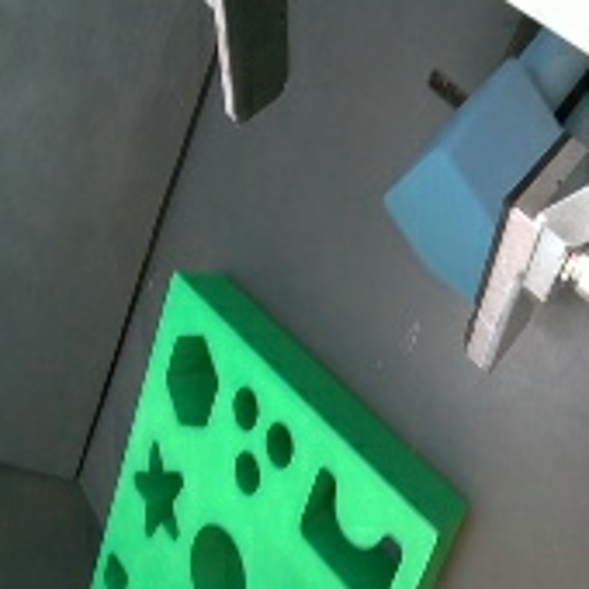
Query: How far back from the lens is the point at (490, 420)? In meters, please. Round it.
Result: It's 0.31 m away.
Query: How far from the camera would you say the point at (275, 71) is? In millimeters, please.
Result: About 173 mm from the camera.
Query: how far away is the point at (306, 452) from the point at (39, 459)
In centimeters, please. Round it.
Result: Just about 34 cm.
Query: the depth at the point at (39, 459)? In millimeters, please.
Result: 543 mm from the camera.
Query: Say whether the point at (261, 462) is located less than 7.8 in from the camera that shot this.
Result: nope
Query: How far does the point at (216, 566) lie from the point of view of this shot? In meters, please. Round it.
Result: Its depth is about 0.41 m.
